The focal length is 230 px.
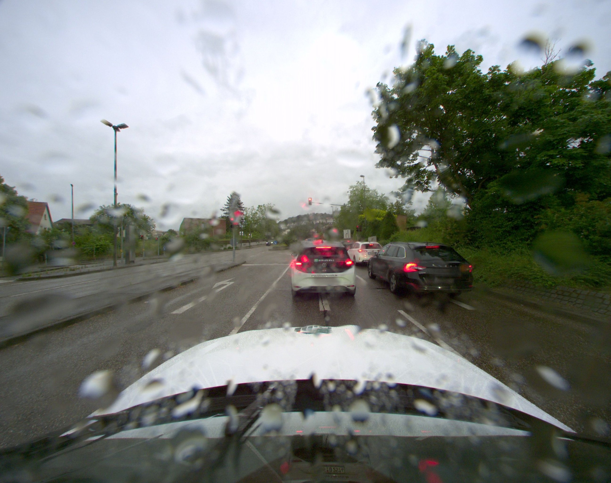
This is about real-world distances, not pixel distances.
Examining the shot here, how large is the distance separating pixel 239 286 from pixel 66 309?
404 centimetres

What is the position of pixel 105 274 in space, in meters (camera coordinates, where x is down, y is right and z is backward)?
(1.86, -11.11, -12.44)

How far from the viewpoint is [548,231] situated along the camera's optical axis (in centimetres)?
692

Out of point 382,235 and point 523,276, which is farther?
point 382,235

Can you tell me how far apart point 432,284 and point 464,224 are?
7.04m

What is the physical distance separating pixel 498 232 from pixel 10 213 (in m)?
44.5

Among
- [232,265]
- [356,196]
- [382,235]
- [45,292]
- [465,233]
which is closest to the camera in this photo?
[45,292]

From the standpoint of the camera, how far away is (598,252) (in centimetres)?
607

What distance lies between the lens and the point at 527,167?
7703 millimetres

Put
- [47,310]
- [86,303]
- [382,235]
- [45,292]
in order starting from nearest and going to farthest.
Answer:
[47,310] < [86,303] < [45,292] < [382,235]

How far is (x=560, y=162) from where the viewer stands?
6632 mm

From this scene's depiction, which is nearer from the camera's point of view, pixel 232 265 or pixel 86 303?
pixel 86 303

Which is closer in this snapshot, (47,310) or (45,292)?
(47,310)

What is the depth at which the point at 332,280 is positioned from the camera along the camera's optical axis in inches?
228

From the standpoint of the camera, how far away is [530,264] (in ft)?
21.4

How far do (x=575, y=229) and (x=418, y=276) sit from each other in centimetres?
504

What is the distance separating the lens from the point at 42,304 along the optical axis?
5.93 m

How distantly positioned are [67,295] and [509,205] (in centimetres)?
1544

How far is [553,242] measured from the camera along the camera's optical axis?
6781mm

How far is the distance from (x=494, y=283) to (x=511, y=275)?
504mm

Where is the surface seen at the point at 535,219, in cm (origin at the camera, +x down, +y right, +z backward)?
(-70, 772, -781)

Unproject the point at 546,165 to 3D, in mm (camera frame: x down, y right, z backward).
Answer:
(-2307, 7405, -7162)

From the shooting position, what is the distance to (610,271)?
559cm
